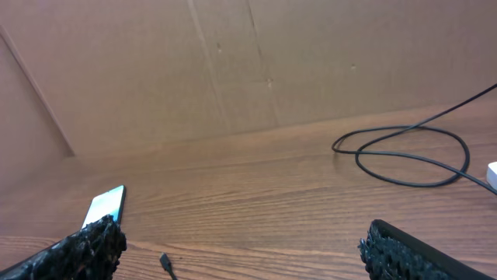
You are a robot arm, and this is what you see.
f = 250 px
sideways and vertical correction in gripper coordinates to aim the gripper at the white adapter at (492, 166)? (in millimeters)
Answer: It's 295 millimeters right and 84 millimeters down.
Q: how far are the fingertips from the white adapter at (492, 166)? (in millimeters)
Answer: Distance is 361 millimeters.
